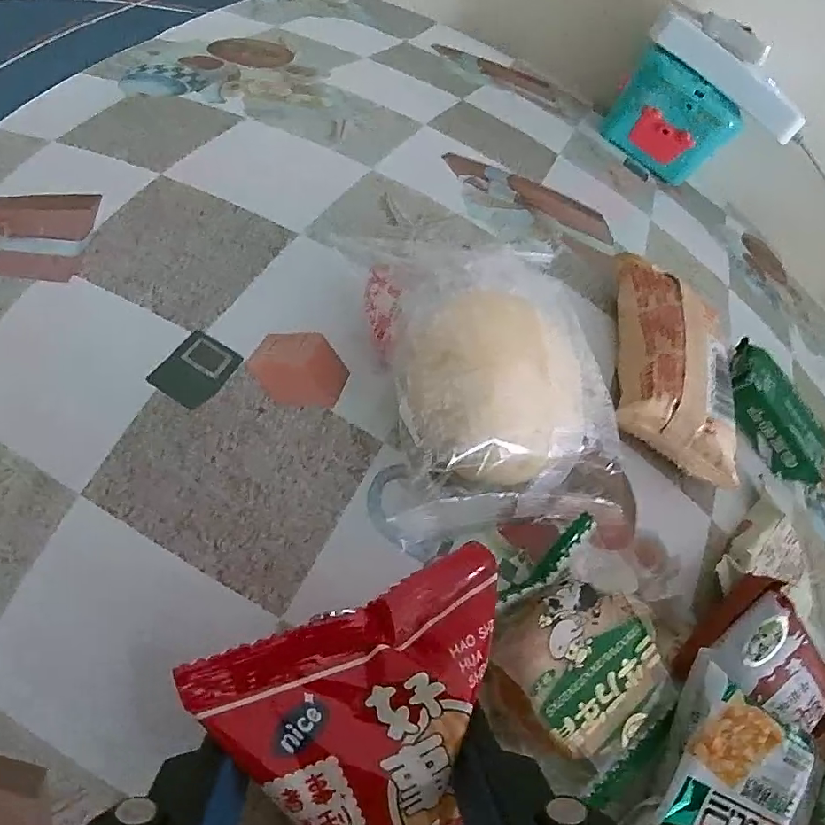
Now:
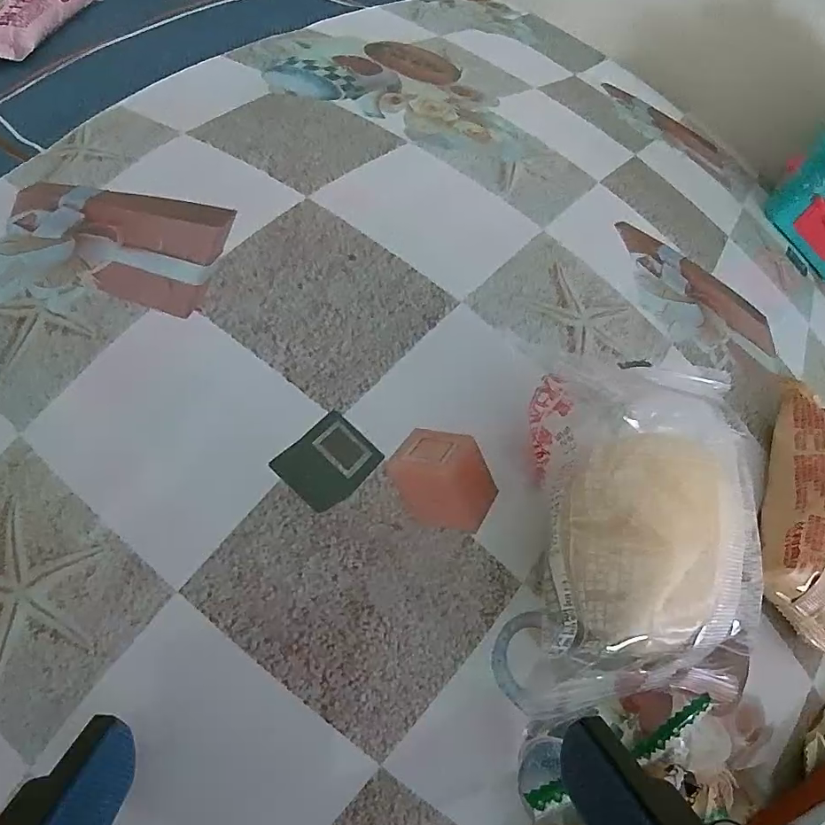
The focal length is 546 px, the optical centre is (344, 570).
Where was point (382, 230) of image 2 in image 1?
[227, 190]
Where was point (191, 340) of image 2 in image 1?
[72, 299]
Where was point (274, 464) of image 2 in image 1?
[150, 378]
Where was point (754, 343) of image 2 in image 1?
[590, 235]
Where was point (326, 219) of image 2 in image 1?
[179, 188]
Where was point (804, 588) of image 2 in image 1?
[667, 417]
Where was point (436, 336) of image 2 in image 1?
[280, 262]
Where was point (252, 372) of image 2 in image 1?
[126, 313]
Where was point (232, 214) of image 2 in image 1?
[99, 198]
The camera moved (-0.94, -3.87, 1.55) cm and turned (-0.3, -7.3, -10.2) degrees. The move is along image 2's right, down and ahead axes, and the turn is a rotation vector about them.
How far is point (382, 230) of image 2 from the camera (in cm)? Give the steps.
In image 1: (227, 190)
Lens distortion: too large to triangulate
Estimated depth ≈ 15.9 cm
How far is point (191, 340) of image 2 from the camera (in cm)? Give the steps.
In image 1: (72, 299)
Lens distortion: too large to triangulate
Estimated depth ≈ 14.3 cm
